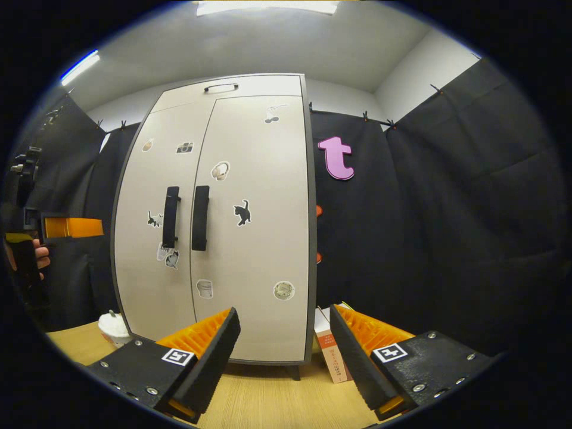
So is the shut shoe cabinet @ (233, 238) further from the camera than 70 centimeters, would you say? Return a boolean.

False

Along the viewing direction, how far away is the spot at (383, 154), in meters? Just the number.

0.958

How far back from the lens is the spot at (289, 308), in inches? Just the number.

14.7

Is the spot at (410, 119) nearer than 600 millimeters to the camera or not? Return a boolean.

False

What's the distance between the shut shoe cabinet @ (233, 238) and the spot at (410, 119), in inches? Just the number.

45.6

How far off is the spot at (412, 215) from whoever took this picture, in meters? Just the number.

0.817

